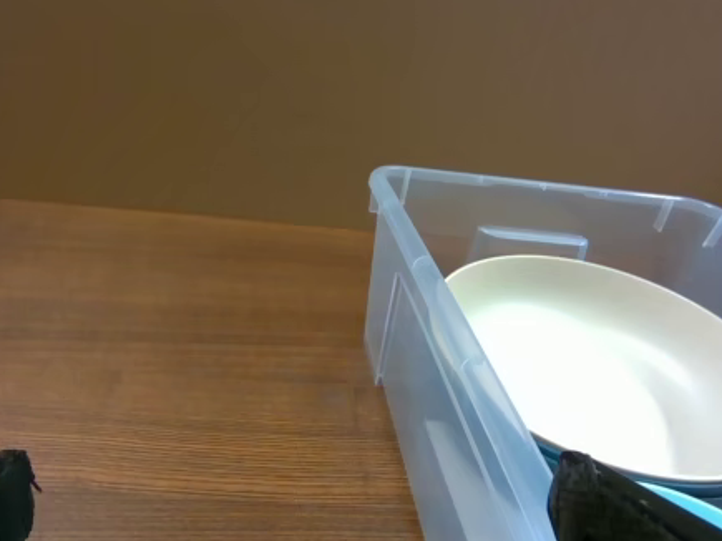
Question: Give the horizontal offset in the image from the fingertips to the cream bowl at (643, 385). No need to be exact. Tell me briefly.
Answer: 23 centimetres to the right or so.

Question: Please tell me the depth of the cream bowl as seen from the camera. No need to be exact. Tell me briefly.
Answer: That's 36 centimetres.

